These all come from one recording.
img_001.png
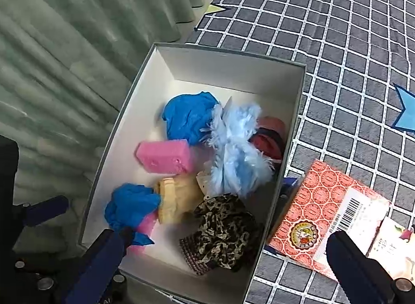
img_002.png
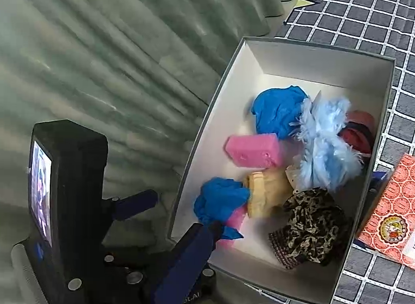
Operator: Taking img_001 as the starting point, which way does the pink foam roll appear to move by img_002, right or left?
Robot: Right.
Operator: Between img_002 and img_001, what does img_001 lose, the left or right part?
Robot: Left.
